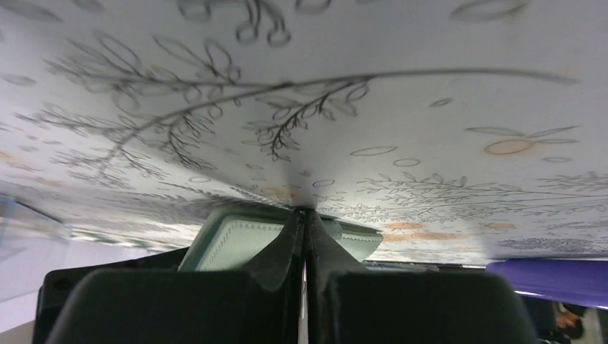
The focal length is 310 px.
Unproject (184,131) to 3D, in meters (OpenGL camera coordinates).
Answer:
(-0.028, 0.010, -0.070)

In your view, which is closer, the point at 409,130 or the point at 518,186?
the point at 409,130

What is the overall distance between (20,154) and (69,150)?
24mm

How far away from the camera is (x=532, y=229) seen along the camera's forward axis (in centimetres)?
14.6

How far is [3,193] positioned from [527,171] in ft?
0.80

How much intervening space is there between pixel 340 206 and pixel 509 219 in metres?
0.07

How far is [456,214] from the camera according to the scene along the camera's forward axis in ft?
0.42

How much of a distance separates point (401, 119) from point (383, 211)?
0.08 m

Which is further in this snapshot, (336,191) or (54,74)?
(336,191)

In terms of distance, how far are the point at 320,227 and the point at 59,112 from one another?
82mm

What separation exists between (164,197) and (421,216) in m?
0.12

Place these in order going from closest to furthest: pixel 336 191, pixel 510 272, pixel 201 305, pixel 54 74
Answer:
1. pixel 201 305
2. pixel 54 74
3. pixel 336 191
4. pixel 510 272

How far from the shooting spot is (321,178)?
9.5 cm

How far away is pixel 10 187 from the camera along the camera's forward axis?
0.15 meters

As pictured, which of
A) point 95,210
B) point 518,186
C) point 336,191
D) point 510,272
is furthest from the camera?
point 510,272

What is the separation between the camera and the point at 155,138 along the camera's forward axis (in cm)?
7.6

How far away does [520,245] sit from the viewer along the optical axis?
0.637 feet

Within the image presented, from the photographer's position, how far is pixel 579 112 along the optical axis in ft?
0.16

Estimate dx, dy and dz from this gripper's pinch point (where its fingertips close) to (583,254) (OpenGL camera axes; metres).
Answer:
(0.195, -0.037, -0.066)

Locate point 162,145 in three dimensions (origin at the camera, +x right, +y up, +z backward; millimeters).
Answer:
(-37, 8, -79)

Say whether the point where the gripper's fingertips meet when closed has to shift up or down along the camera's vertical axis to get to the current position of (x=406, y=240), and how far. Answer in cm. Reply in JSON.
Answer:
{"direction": "down", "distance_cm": 2.8}

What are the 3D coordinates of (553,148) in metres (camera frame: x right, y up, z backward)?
(0.051, 0.006, -0.063)

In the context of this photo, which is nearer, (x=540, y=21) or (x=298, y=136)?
(x=540, y=21)

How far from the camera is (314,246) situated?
3.76 inches

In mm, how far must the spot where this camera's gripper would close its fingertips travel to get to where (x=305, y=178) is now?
55

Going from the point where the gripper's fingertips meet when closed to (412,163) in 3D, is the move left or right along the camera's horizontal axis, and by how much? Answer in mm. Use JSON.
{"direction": "right", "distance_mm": 27}

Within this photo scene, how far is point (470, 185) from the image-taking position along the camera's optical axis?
0.295ft
